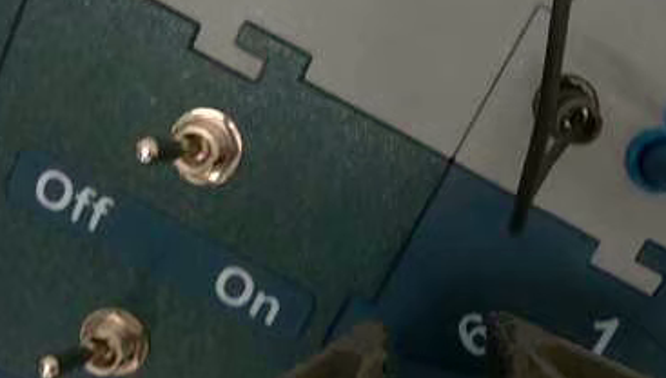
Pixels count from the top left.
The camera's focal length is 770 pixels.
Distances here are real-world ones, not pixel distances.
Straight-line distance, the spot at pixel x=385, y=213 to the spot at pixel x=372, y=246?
8 mm
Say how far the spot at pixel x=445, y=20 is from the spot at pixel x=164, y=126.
67 mm
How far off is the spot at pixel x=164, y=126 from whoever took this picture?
179 mm
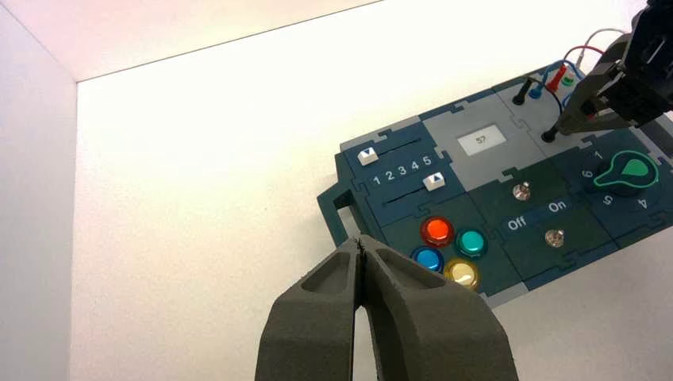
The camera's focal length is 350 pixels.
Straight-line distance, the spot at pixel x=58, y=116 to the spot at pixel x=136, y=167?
142 mm
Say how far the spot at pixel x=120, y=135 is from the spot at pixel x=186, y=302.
300 mm
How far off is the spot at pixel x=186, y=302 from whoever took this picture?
414 mm
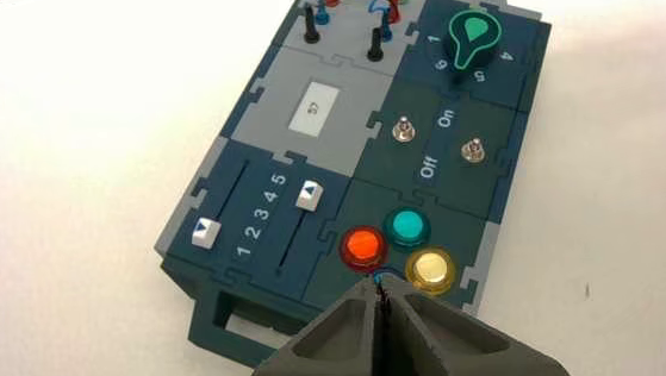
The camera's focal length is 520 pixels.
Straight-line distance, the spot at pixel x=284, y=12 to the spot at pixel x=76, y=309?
369 mm
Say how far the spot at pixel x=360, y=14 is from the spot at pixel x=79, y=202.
306 mm
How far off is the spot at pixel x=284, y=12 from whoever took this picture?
580 mm
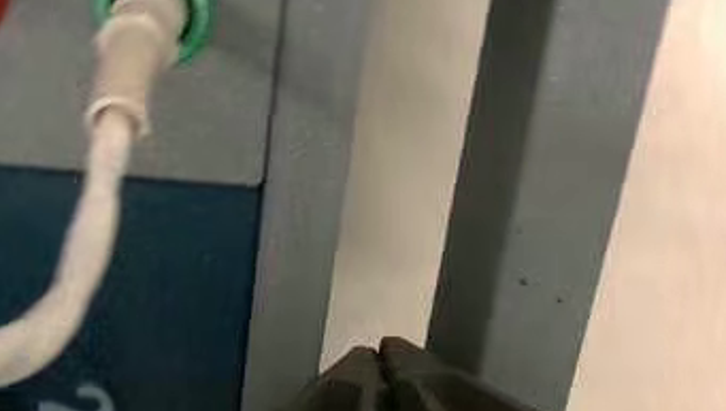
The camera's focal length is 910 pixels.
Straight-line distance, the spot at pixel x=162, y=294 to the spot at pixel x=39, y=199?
20 mm
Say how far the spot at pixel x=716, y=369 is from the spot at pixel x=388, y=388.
104 mm
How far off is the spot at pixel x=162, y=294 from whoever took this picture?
117 mm
